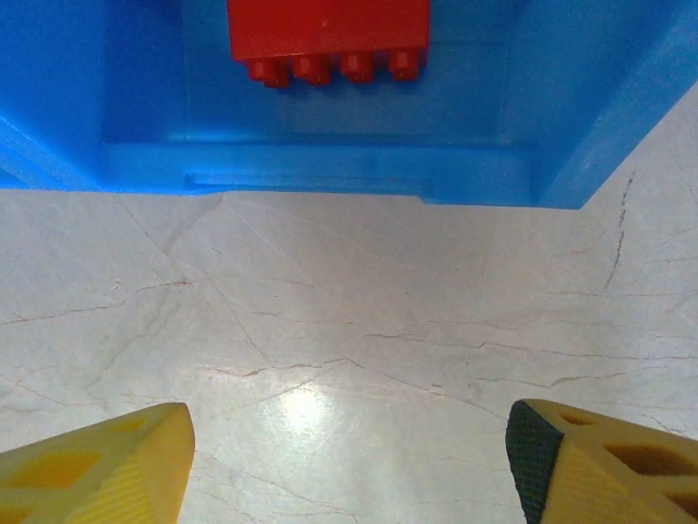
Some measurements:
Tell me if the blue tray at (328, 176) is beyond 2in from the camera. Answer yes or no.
Yes
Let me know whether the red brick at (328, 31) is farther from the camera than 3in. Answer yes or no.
Yes
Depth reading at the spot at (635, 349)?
6.8in
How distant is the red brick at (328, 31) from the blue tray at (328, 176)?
1.9in
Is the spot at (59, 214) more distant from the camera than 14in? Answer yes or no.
No
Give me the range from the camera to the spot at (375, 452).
8.1in
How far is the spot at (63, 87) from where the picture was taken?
4.6in
